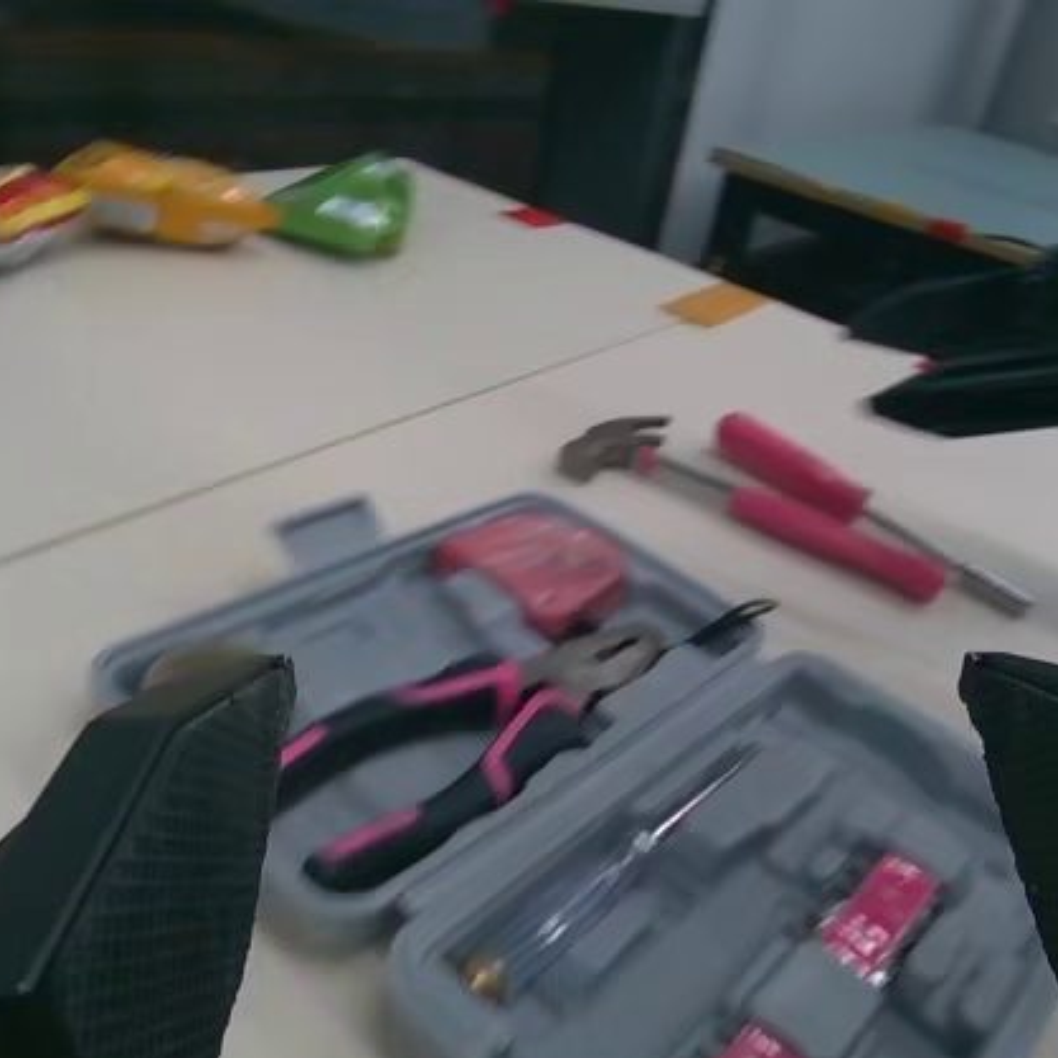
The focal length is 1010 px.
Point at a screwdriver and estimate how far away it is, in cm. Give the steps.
Position in the image: (749, 442)
Opposite edges: (719, 425), (1025, 609)
Size in pixels = √((1025 - 719)² + (609 - 425)²) = 357 px
True size ≈ 16.9 cm
Depth = focal length × true size / size in pixels = 1010 × 16.9 / 357 = 47.8 cm
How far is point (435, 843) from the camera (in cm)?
25.1
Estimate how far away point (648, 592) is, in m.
0.372
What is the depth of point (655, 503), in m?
0.462
